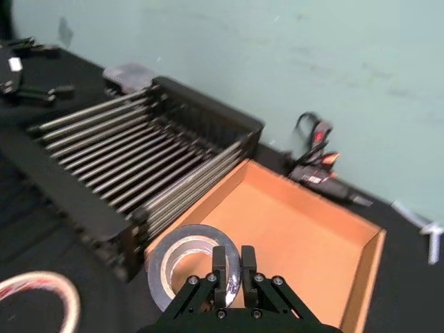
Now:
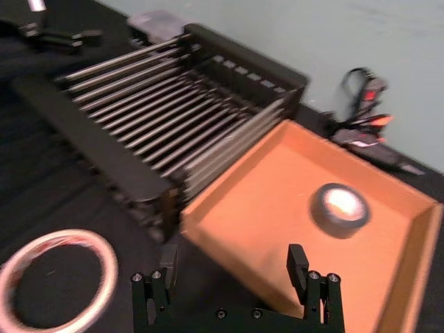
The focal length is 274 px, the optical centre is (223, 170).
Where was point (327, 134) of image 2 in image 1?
[286, 171]
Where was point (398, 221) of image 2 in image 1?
[350, 249]
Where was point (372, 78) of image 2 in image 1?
[320, 121]
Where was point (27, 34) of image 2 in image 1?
[4, 91]
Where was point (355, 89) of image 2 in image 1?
[307, 131]
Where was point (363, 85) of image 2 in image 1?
[313, 128]
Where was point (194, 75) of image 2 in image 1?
[163, 121]
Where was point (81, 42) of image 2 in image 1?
[55, 96]
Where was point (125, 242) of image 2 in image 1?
[90, 282]
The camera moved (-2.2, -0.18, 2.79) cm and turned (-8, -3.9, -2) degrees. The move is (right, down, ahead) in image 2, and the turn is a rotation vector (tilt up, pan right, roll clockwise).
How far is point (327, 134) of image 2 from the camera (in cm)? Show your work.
Same point in image 1: (286, 171)
Lens distortion: small
With the camera's turn undone = (286, 171) rotated by (8, 3.9, 2) degrees = (307, 135)
Shift in x = 307 - 327 = -20 px
Pixels from centre = 307 - 223 = 84 px
Depth = (focal length · move right - pixels from centre · move ahead) / shift = (274 · (-2.2) - 84 · 2.79) / (-20) = (-602.8 - 234.36) / (-20) = -837.16 / (-20) = 41.9 cm
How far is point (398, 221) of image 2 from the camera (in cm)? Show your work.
Same point in image 1: (350, 249)
Lens distortion: small
With the camera's turn undone = (350, 249) rotated by (8, 3.9, 2) degrees = (367, 216)
Shift in x = 367 - 398 = -31 px
Pixels from centre = 367 - 223 = 144 px
Depth = (focal length · move right - pixels from centre · move ahead) / shift = (274 · (-2.2) - 144 · 2.79) / (-31) = (-602.8 - 401.76) / (-31) = -1004.56 / (-31) = 32.4 cm
